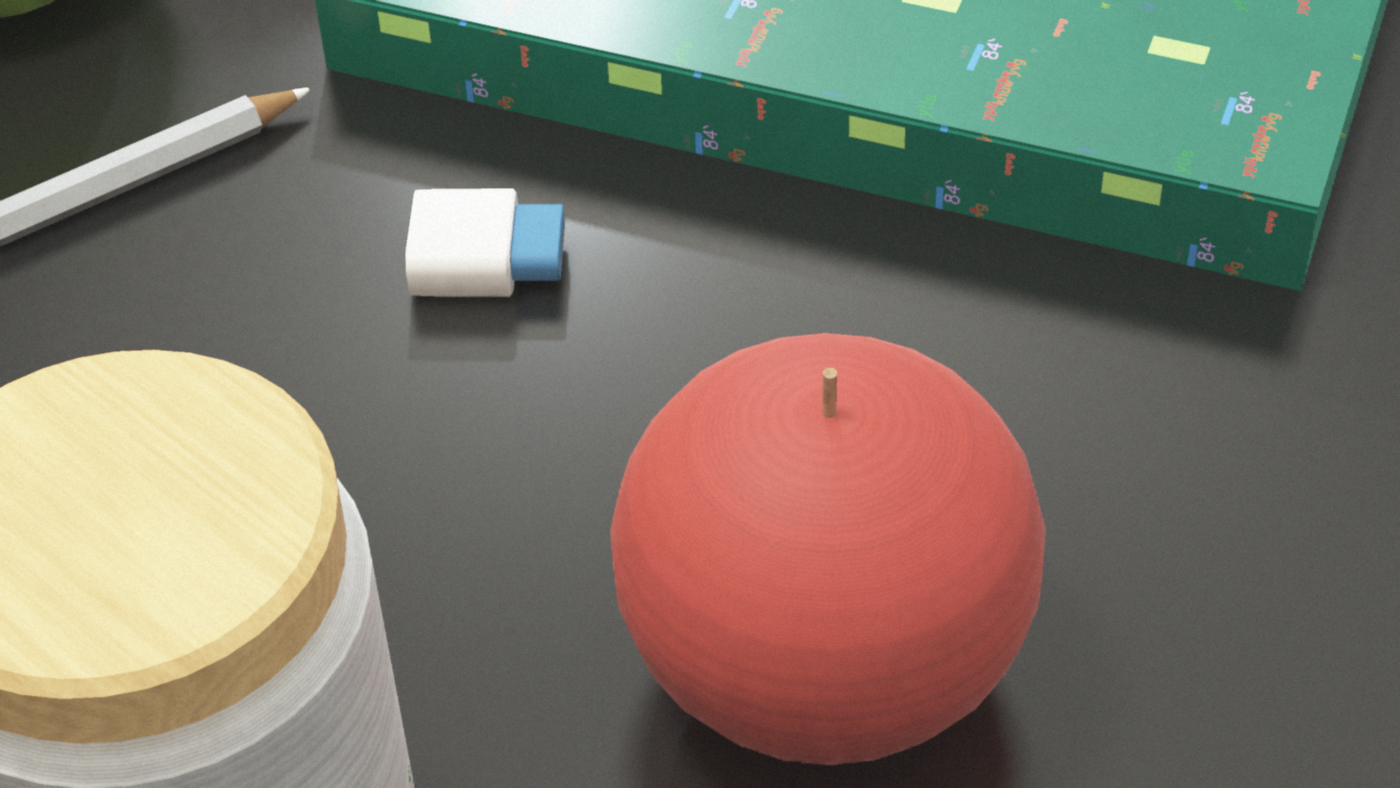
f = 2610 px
[request] Okay, how far behind the spot at (119, 605) does the plug at (481, 242) sit? Use m.
[reply] 0.196
[request] Okay, how far behind the spot at (677, 469) does the spot at (928, 102) sit? Use m.
[reply] 0.126
[request] how far is the spot at (1116, 243) from the plug at (481, 242) in real life
Use m.
[reply] 0.142
[request] Under 0.8 m from the camera, the spot at (39, 361)?
[reply] Yes
[request] Find the depth of the spot at (413, 106). Use m.
[reply] 0.626
[request] I'm wondering how far the spot at (39, 361) is from the spot at (413, 106). Use m.
[reply] 0.112
